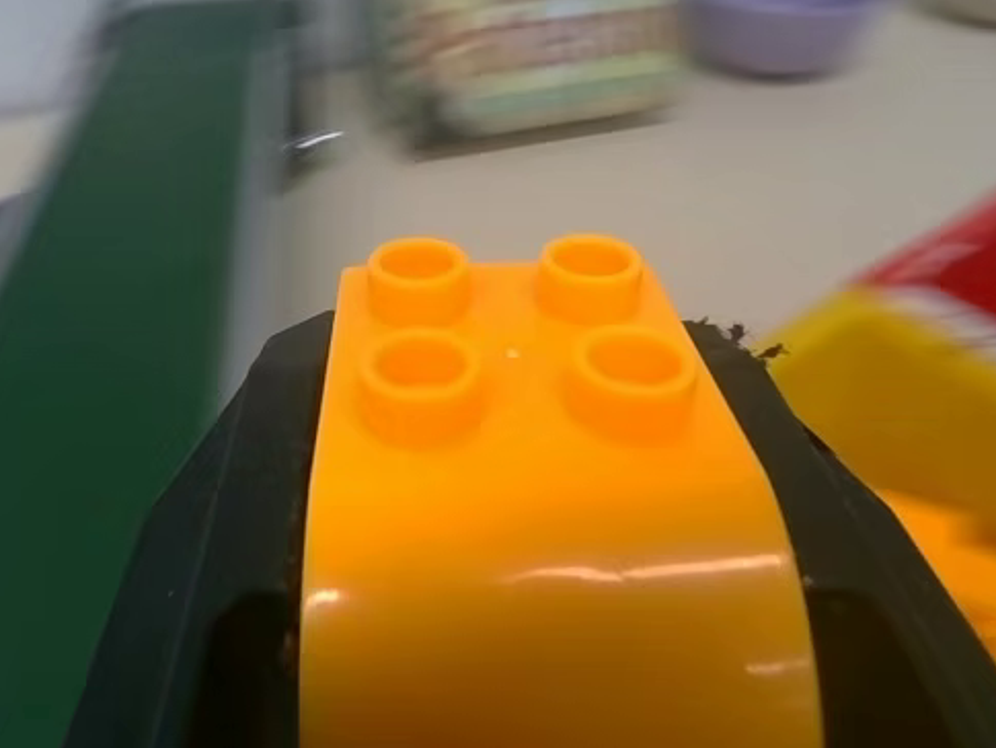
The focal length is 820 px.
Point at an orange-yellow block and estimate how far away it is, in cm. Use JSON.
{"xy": [549, 562], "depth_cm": 5.6}
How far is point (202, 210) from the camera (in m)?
0.295
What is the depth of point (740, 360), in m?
0.074
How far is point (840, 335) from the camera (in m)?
0.216
